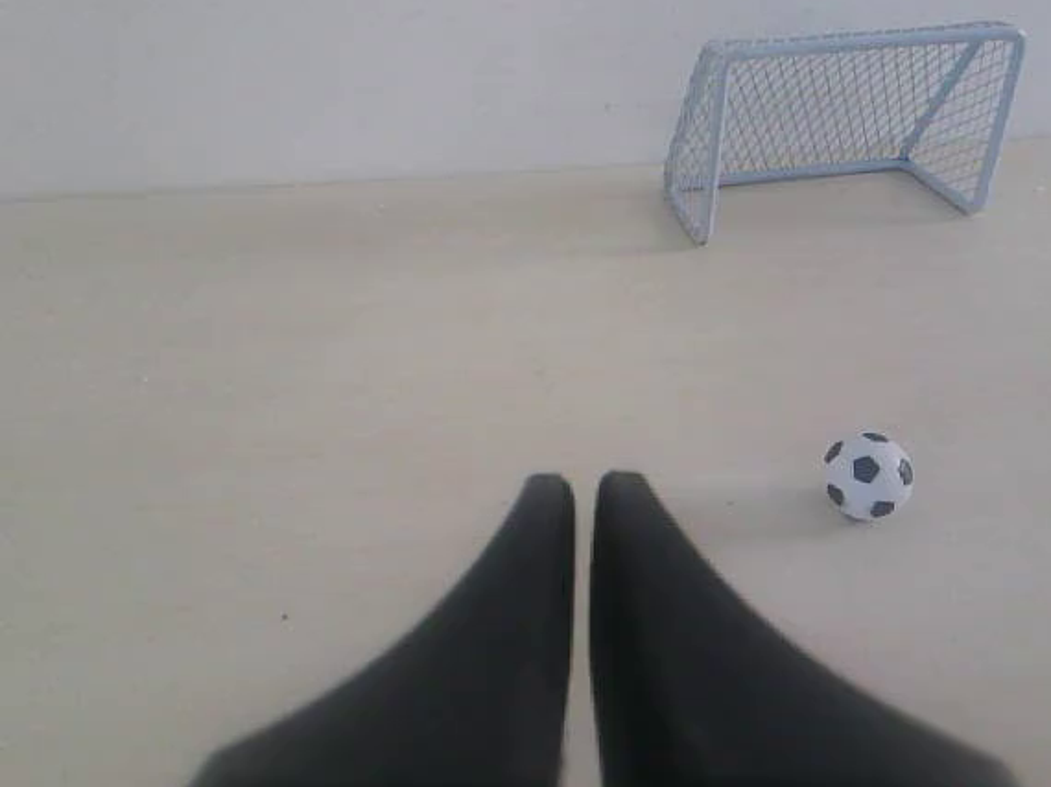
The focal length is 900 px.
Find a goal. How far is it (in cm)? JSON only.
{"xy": [915, 100], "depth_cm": 67.1}
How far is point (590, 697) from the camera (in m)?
0.31
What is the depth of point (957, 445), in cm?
41.5
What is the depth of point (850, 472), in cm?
35.9
